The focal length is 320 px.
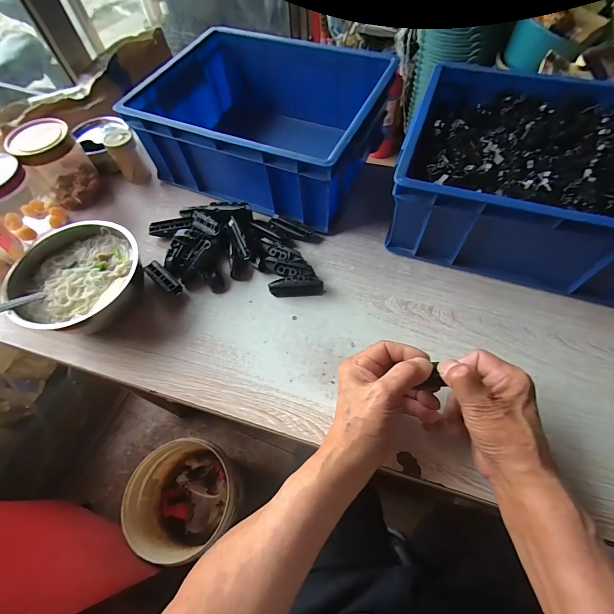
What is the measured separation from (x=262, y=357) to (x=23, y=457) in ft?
3.695

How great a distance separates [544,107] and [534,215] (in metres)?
0.200

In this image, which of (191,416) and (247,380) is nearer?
(247,380)

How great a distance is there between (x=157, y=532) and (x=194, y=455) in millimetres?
250

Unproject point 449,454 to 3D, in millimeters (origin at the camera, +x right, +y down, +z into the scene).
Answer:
(149, 153, 338)

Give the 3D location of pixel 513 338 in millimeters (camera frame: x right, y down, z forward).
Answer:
(251, 39, 395)

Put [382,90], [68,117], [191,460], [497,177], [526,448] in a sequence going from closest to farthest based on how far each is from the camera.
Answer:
[526,448], [497,177], [382,90], [68,117], [191,460]

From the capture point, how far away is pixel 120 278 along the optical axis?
0.415 metres

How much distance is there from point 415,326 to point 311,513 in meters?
0.241

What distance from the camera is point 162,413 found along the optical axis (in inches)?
44.73

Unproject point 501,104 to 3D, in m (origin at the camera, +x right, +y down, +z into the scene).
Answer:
(0.270, -0.281, 0.450)

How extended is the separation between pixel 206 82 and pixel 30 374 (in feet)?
3.525

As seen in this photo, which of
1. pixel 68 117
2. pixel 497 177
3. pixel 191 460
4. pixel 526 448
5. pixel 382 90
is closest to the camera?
pixel 526 448

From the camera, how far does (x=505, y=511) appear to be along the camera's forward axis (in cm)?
27.4

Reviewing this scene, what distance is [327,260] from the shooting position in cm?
46.8

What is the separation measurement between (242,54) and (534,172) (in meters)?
0.529

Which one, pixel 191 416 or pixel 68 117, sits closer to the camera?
pixel 68 117

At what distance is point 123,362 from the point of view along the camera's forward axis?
409 mm

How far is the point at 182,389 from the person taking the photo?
0.390 meters

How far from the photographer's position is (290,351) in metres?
0.403

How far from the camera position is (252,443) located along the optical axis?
1.054m

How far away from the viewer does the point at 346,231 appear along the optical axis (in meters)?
0.495
